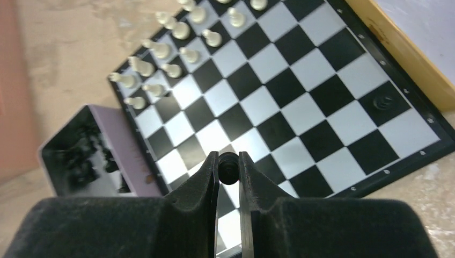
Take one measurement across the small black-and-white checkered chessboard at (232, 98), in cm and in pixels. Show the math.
Real size ≈ 33.6 cm
Edge pixels: (119, 98), (425, 98)
Apparent size = 425 − 119 = 306 px
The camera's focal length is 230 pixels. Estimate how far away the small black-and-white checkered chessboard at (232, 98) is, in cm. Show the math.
Distance from the camera = focal length × real size ÷ apparent size = 230 × 33.6 ÷ 306 = 25.3 cm
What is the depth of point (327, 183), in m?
0.22
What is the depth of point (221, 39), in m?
0.26
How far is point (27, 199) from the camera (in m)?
0.39
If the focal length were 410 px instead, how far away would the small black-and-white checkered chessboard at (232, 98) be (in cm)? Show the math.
Distance from the camera = focal length × real size ÷ apparent size = 410 × 33.6 ÷ 306 = 45.0 cm
